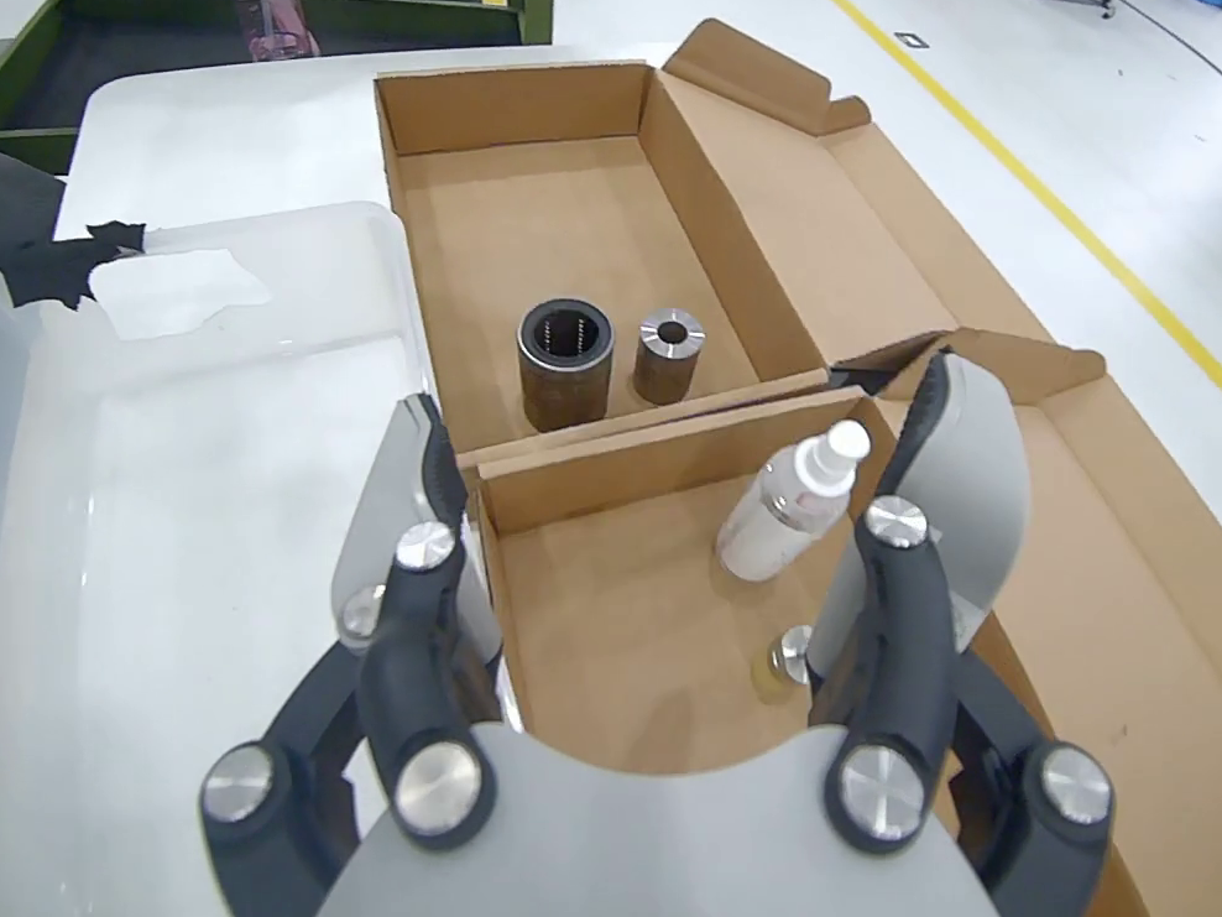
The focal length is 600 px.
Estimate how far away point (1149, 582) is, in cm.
38.1
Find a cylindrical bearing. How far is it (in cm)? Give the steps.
Position in the image: (551, 340)
Opposite edges: (519, 367), (612, 360)
Size in the image = √((612 − 519)² + (367 − 360)²) = 93 px
True size ≈ 4.8 cm
Distance = focal length × true size ÷ size in the image = 600 × 4.8 ÷ 93 = 31.0 cm
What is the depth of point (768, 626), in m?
0.32
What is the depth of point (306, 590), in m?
0.30
